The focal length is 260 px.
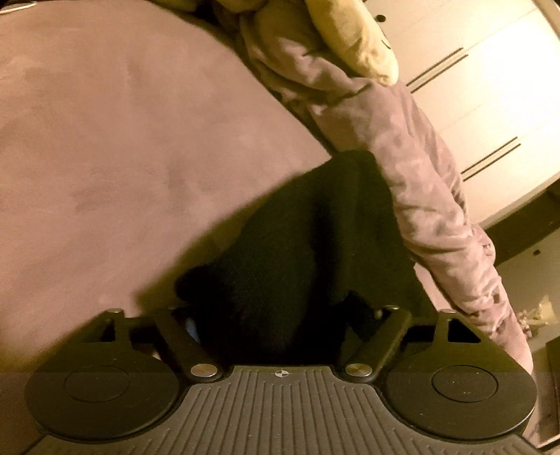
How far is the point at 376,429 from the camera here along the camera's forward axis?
40 millimetres

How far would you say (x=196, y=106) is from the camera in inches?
8.56

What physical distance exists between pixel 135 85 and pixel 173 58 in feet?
0.307

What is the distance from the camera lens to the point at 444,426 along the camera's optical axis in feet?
0.115

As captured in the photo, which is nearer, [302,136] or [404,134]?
[302,136]

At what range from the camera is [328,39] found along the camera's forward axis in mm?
327

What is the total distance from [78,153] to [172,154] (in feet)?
0.229

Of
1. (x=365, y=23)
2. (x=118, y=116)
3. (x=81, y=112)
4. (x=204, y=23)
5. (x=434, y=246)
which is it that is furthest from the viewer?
(x=434, y=246)

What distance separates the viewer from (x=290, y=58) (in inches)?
13.08

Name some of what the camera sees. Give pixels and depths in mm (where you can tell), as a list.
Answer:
- wardrobe (490, 104)
- black garment (315, 238)
- bed (105, 140): 131 mm

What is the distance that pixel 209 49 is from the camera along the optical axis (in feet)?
0.994

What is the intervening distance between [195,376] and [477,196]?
2.309 m

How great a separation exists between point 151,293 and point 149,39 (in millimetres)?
284

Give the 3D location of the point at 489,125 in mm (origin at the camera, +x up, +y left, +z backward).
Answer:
(806, -1591, -1386)

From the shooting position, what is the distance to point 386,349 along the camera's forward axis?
69 mm

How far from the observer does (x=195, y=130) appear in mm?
201

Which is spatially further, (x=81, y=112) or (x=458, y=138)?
(x=458, y=138)

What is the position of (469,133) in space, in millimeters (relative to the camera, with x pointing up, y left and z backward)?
(745, -1440, -1497)
